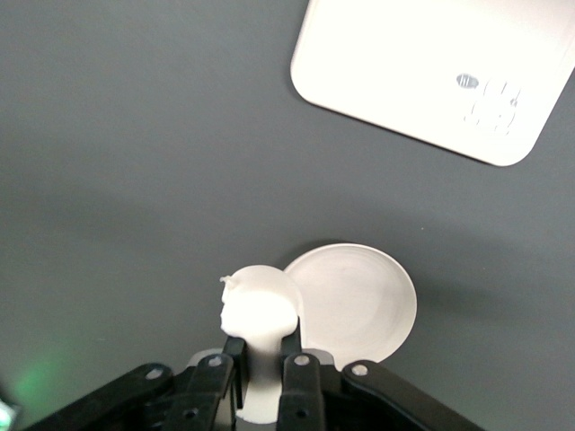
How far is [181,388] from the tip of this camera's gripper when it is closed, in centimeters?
5.8

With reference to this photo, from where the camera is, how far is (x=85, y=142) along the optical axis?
1.430 feet

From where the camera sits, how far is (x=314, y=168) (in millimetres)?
441

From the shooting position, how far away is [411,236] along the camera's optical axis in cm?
46.5

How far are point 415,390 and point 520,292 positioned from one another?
1.584 feet

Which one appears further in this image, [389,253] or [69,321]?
[69,321]

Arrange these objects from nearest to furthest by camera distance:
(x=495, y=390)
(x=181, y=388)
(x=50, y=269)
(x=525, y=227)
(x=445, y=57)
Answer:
(x=181, y=388), (x=445, y=57), (x=525, y=227), (x=50, y=269), (x=495, y=390)

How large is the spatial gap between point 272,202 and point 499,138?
0.959ft

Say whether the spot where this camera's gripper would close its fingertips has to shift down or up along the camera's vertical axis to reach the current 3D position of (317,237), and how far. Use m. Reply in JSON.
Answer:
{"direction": "up", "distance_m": 0.038}

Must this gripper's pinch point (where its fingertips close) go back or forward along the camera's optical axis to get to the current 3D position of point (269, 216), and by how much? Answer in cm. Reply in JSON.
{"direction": "forward", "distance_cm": 29.6}

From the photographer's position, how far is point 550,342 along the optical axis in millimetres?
509

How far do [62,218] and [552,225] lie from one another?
655 mm

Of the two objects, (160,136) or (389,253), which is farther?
(389,253)

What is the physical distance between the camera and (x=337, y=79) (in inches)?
15.99

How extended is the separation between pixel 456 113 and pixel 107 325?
56.0 centimetres

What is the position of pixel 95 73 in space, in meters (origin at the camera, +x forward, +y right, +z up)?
(0.412, -0.232, 0.175)

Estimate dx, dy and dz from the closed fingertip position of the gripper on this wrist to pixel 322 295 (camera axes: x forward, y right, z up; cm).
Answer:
(32.5, 5.6, -4.5)

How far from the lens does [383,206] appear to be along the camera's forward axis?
0.454m

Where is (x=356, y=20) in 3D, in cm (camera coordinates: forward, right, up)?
(38.8, 7.4, 22.4)

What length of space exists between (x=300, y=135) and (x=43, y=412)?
60.5 centimetres

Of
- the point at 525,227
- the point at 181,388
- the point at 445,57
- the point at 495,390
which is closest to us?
the point at 181,388

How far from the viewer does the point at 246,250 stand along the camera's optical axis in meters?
0.475

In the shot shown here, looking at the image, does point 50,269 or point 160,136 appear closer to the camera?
point 160,136

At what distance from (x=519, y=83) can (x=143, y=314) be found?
1.898 feet

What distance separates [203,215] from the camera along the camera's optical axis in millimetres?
461

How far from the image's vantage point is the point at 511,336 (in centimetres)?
50.7

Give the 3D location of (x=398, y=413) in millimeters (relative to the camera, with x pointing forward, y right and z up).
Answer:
(92, 29, -52)
